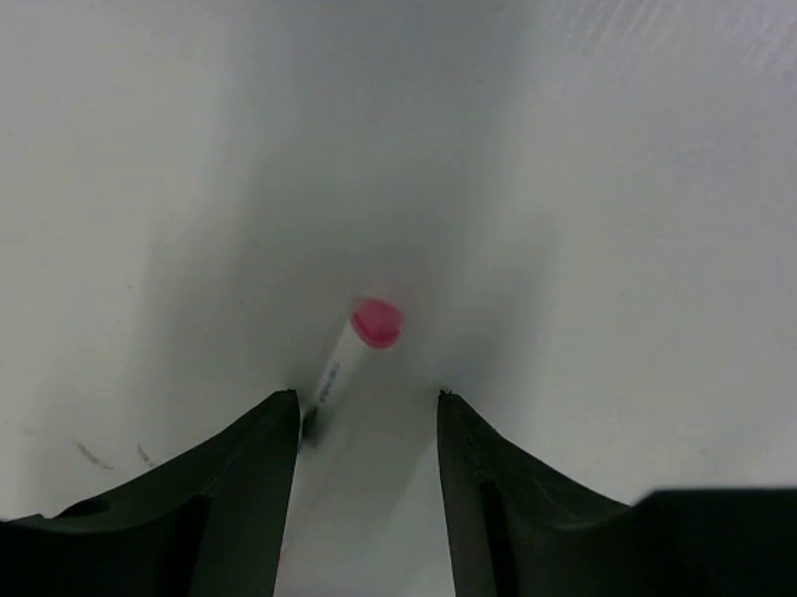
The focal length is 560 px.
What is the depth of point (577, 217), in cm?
12.4
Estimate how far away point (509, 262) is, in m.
0.130
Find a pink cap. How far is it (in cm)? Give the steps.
Location: (374, 320)
Opposite edges: (359, 304), (396, 340)
Span in pixels = sqrt((396 - 359)^2 + (340 - 304)^2) = 52 px
Real span: about 1.3 cm
Distance from the camera = focal length * real span / span in pixels = 560 * 1.3 / 52 = 14.0 cm
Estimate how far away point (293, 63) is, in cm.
11.3
